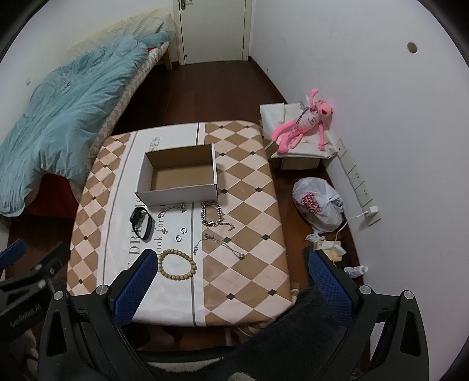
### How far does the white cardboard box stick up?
It's 70 mm tall.

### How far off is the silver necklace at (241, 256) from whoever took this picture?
I'd say 361 mm.

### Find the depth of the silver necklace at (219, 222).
That's 401 mm.

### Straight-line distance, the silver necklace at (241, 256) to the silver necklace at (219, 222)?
91 mm or so.

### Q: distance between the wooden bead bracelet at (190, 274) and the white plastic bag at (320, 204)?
About 618 mm.

